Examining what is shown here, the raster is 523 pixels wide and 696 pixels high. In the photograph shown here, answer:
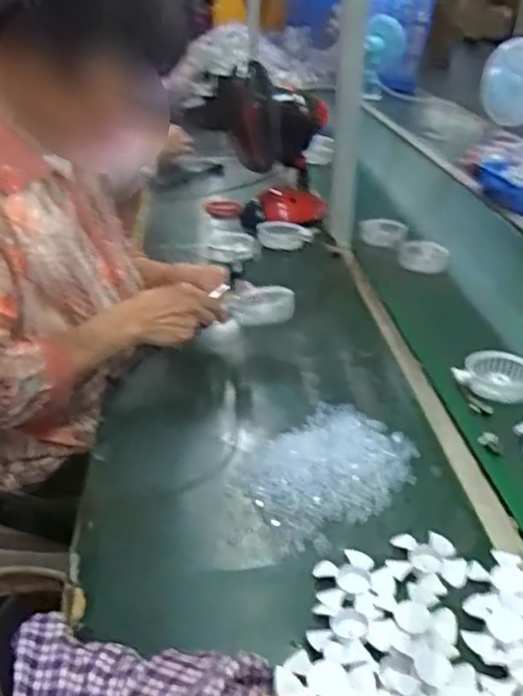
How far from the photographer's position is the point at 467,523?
658 mm

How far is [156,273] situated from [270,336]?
19.9 centimetres

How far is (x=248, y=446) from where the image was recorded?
2.525ft

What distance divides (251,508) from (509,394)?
1.349 ft

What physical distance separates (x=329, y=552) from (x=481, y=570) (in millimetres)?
144

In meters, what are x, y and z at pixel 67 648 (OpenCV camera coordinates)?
(-0.112, 0.176, 0.362)

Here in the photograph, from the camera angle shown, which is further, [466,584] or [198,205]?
[198,205]

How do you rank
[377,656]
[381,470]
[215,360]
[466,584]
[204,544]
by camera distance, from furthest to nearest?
[215,360] → [381,470] → [204,544] → [466,584] → [377,656]

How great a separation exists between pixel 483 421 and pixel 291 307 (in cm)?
31.0

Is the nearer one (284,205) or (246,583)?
(246,583)

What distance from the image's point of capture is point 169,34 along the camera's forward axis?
2.637ft

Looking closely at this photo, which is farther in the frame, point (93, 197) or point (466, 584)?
point (93, 197)

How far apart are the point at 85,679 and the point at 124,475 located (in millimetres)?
401

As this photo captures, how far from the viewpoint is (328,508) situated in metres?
0.665

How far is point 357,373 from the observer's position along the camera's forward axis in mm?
929

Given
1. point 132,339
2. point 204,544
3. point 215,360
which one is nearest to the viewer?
point 204,544

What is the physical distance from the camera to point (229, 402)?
0.870 metres

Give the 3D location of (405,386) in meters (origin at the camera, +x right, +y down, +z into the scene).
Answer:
(0.201, 0.061, 0.895)

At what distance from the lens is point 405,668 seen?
48.6 centimetres

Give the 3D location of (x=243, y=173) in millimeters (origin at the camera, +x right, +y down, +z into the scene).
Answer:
(-51, -505, 2034)

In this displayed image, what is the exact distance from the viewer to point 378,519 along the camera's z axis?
0.656m

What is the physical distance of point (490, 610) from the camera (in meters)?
0.543

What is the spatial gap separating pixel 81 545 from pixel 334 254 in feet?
2.841
